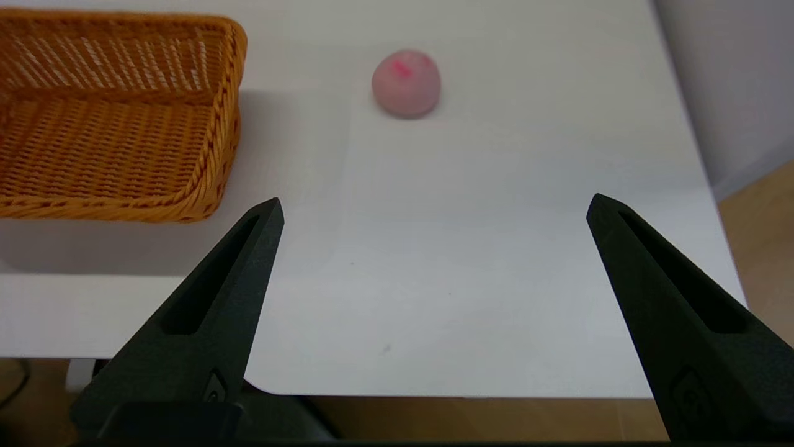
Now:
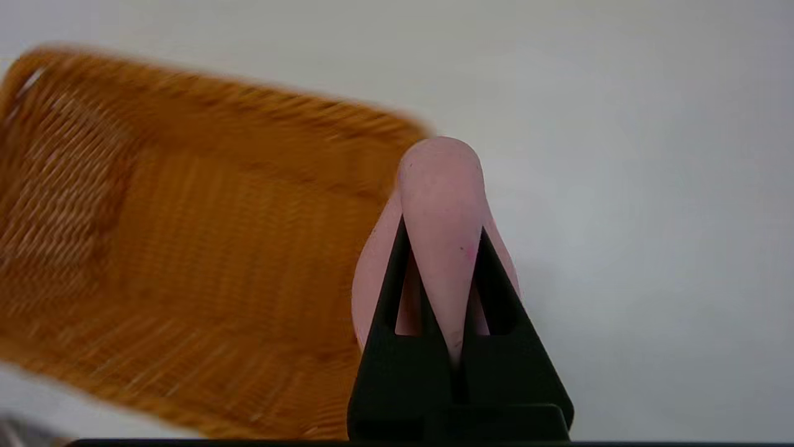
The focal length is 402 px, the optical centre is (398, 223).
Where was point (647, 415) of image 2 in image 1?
[448, 218]
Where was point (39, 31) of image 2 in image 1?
out of view
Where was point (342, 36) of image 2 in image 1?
hidden
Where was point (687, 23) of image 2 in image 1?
out of view
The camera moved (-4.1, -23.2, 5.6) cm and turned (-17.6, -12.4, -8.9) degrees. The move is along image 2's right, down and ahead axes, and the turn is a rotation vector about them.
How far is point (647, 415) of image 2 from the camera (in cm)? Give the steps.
Same point in image 1: (448, 218)
Lens distortion: small
Corrected for the turn = (448, 218) rotated by (17.6, 12.4, 8.9) degrees = (556, 102)
Shift in y = 102 - 415 = -313 px
Pixels from centre = 102 - 223 = -121 px
Depth = (focal length * move down - pixels from centre * move ahead) / shift = (402 * (-23.2) - (-121) * 5.6) / (-313) = (-9326.4 - (-677.6)) / (-313) = -8648.8 / (-313) = 27.6 cm
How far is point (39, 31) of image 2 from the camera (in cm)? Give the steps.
Same point in image 1: out of view, so can't triangulate
Estimated depth: about 40.6 cm
